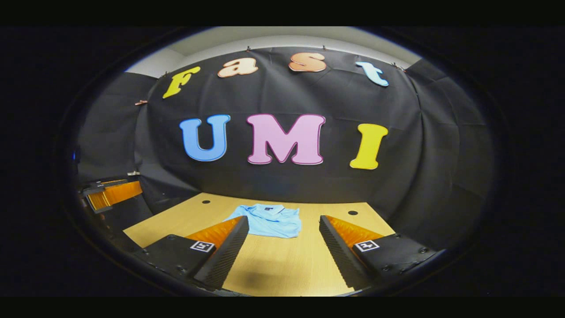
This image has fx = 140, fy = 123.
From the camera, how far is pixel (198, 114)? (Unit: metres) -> 0.535 m
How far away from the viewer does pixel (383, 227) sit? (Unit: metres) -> 0.456 m
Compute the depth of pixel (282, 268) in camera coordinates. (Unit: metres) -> 0.308 m
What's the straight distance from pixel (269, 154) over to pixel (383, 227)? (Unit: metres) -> 0.742 m
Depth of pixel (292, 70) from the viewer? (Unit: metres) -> 0.427 m
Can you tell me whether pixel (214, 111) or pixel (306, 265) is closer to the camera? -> pixel (306, 265)
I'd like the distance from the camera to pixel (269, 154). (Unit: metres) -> 0.640 m
